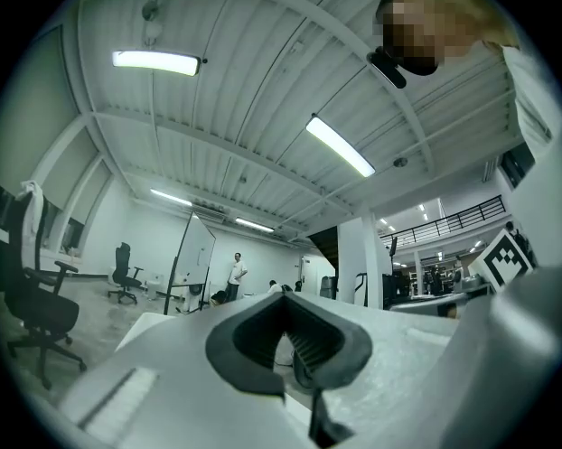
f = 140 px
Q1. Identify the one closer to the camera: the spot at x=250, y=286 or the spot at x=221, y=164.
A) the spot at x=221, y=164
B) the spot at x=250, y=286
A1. A

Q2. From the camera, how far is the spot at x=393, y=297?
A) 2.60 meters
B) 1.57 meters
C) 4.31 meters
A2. A

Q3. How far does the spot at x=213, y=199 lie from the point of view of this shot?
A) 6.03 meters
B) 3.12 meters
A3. B

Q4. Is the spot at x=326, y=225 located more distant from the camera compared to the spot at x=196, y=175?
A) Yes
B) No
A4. A

